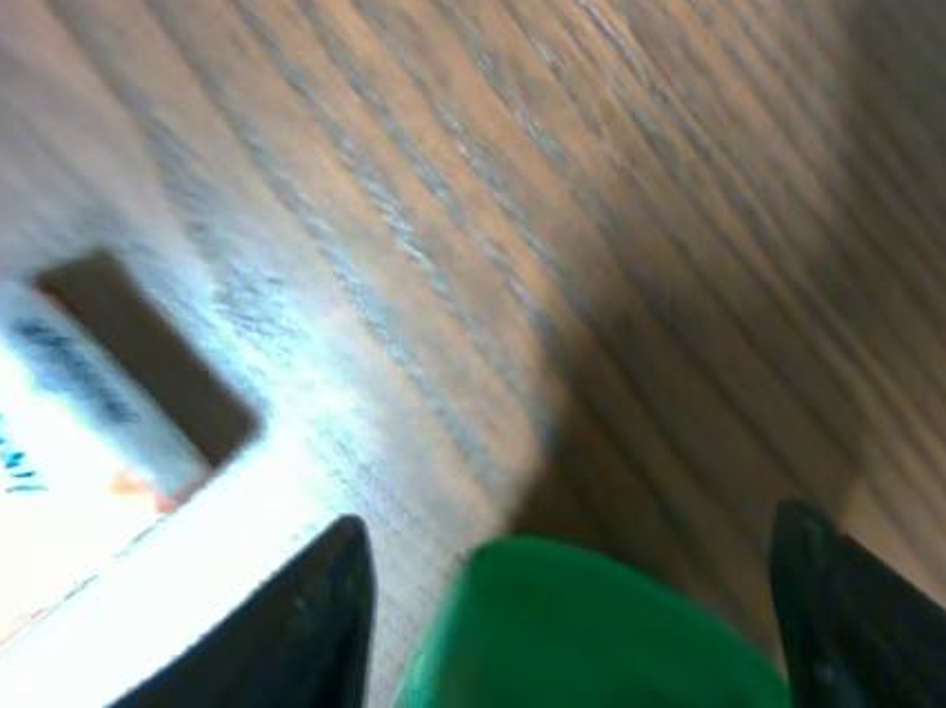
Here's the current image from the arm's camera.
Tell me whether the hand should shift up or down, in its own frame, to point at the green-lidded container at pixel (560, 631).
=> down
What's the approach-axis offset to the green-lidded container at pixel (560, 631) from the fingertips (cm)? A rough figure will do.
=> approximately 3 centimeters
